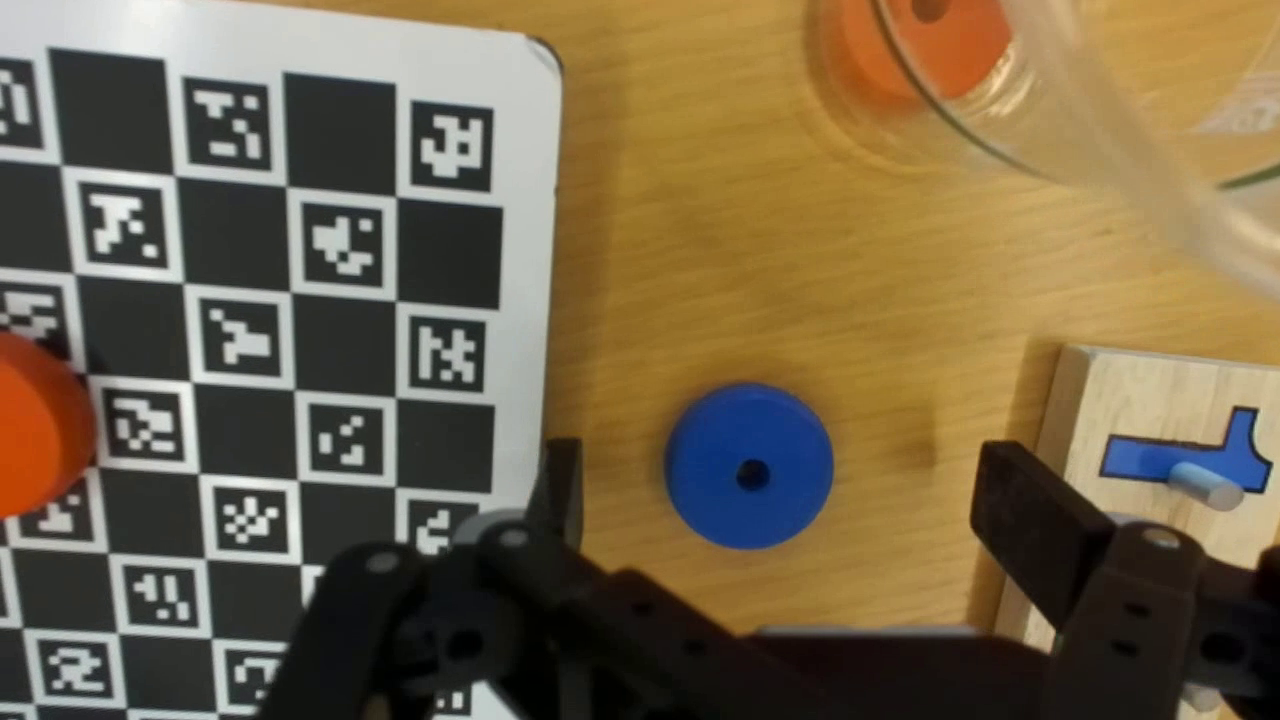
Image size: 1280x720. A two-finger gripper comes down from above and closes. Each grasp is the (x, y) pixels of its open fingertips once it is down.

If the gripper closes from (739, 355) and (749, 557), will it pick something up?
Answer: Yes

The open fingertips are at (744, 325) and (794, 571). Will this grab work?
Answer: Yes

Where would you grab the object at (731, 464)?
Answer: [[631, 518], [863, 400]]

